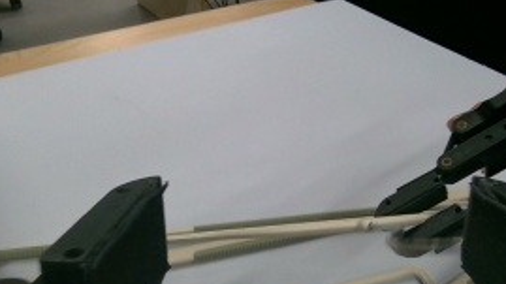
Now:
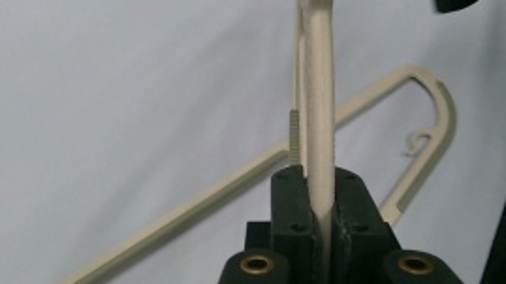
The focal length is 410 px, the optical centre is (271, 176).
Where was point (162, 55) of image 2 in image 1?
[297, 118]
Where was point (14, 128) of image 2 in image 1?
[175, 134]
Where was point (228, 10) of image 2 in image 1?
[355, 101]
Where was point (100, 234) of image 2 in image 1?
[221, 225]
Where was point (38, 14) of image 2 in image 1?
[211, 65]
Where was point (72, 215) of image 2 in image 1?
[203, 205]
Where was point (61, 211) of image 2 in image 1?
[195, 200]
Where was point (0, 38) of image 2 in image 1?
[180, 73]
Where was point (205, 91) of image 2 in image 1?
[325, 152]
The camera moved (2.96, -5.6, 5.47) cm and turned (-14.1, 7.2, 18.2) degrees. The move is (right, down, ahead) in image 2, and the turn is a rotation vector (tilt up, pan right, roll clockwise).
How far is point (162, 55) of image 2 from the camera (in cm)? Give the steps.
In image 1: (297, 118)
Lens distortion: small
Without the rotation = (297, 118) rotated by (14.1, -7.2, -18.2) degrees = (208, 13)
Disparity in x = 208 - 162 = 46 px
Pixels from centre = 208 - 271 = -63 px
Depth = (focal length * move right - pixels from centre * move ahead) / disparity = (410 * 2.96 - (-63) * 5.47) / 46 = (1213.6 - (-344.61)) / 46 = 1558.21 / 46 = 33.9 cm
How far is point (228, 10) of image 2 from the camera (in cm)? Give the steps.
In image 1: (355, 101)
Lens distortion: small
Without the rotation = (355, 101) rotated by (14.1, -7.2, -18.2) degrees = (262, -24)
Disparity in x = 262 - 228 = 34 px
Pixels from centre = 262 - 271 = -9 px
Depth = (focal length * move right - pixels from centre * move ahead) / disparity = (410 * 2.96 - (-9) * 5.47) / 34 = (1213.6 - (-49.23)) / 34 = 1262.83 / 34 = 37.1 cm
